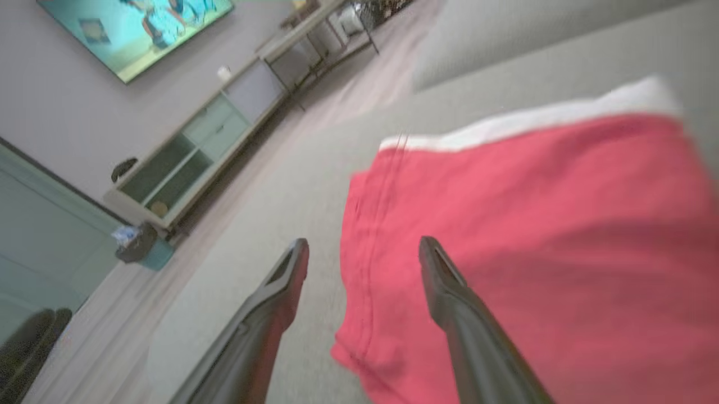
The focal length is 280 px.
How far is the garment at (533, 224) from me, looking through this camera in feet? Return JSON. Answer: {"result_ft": 0.3}
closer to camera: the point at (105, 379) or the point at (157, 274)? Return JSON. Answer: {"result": "point at (105, 379)"}
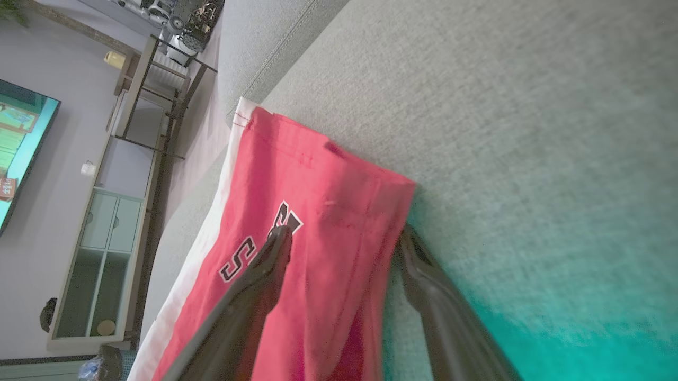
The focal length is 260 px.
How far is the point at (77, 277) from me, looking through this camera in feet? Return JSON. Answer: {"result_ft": 5.2}
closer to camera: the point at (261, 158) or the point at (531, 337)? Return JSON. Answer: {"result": "point at (531, 337)"}
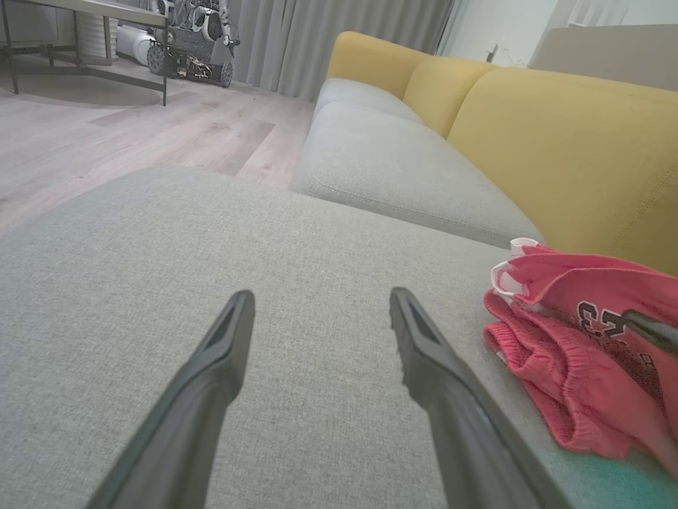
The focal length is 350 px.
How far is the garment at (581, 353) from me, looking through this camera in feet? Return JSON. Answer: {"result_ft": 0.8}
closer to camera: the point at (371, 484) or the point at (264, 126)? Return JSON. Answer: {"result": "point at (371, 484)"}
